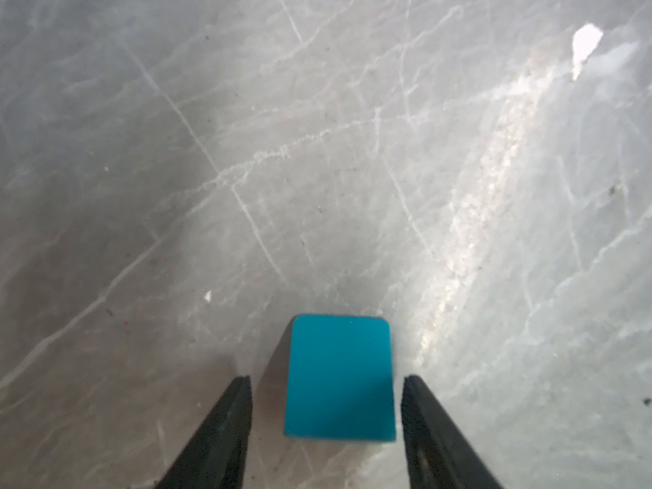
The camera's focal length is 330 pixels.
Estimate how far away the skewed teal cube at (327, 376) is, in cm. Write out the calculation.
Real size: about 2.9 cm
Edge pixels: (288, 375), (393, 380)
Size in pixels = sqrt((393 - 288)^2 + (380 - 375)^2) = 105 px
Depth = focal length * real size / size in pixels = 330 * 2.9 / 105 = 9.1 cm
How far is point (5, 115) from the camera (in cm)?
9.6
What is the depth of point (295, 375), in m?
0.092
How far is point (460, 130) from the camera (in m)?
0.094
